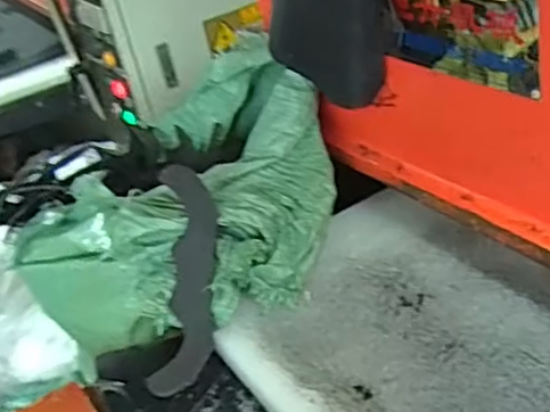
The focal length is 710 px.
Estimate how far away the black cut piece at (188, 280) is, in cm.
75.4
